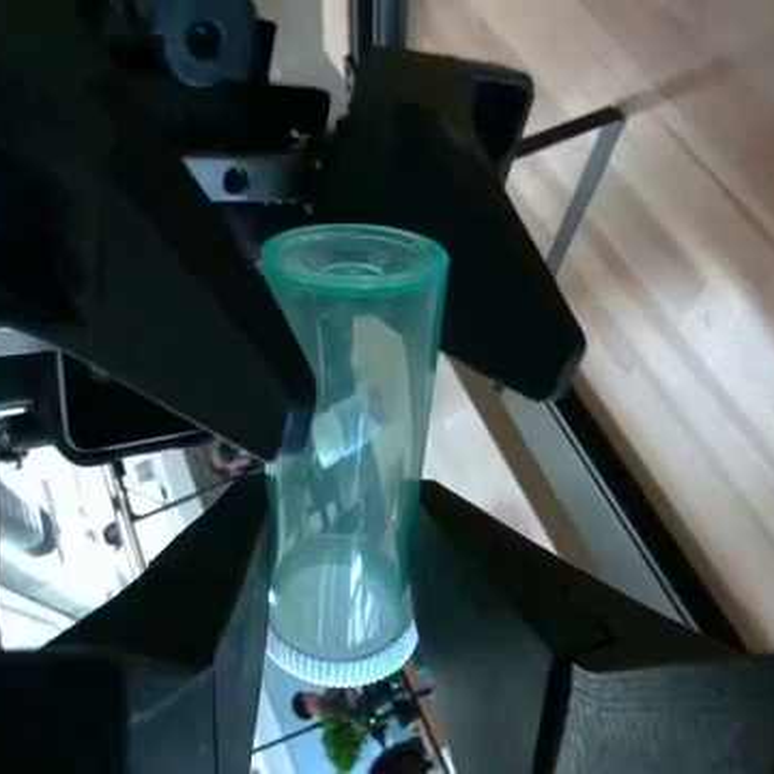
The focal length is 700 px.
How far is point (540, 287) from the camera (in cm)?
11.8
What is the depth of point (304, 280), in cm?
8.9
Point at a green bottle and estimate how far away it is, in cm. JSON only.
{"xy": [342, 474], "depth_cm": 9.1}
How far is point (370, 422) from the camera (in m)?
0.09
